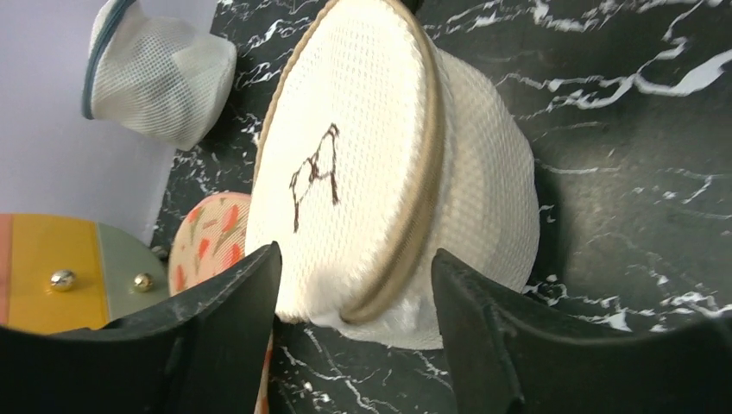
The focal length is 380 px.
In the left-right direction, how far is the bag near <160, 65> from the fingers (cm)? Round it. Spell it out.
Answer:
Left by twenty-two centimetres.
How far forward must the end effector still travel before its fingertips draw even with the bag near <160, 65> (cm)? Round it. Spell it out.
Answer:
Thirty centimetres.
